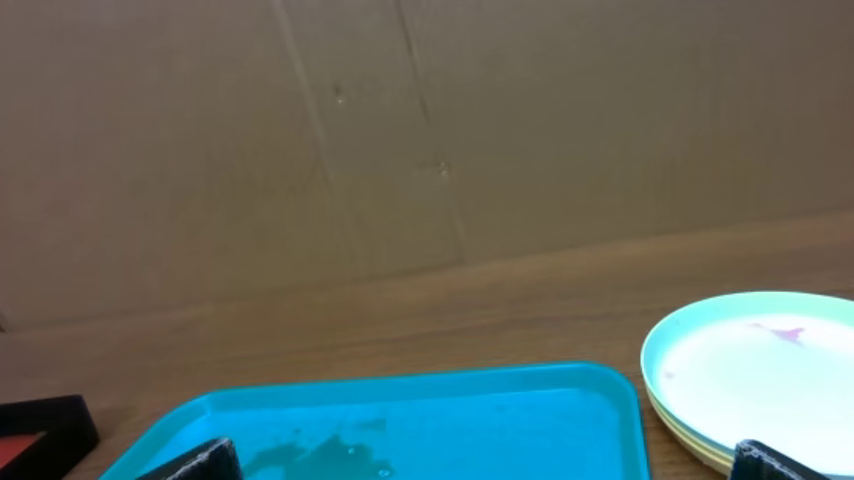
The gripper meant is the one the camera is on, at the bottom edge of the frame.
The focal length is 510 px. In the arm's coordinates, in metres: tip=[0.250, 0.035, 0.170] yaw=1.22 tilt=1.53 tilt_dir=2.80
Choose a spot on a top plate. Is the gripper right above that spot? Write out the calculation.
Top plate: at (798, 370)
Spot straight below the gripper: below the picture
Gap right in the picture ≈ 0.176 m
Gap up in the picture ≈ 0.211 m
Picture right, in the arm's axes = (cos(yaw), sin(yaw)) = (cos(1.22), sin(1.22)) = (0.344, 0.939)
Picture up, in the arm's axes = (-sin(yaw), cos(yaw)) = (-0.939, 0.344)
Move = gap right · picture right + gap up · picture up = 0.176 · (0.344, 0.939) + 0.211 · (-0.939, 0.344) = (-0.138, 0.238) m
Goal = tip + move = (0.250, 0.035) + (-0.138, 0.238) = (0.112, 0.273) m
Distance to move = √((-0.138)² + 0.238²) = 0.275 m
Lined up (within 0.02 m)? 0.275 ≥ 0.02, so no
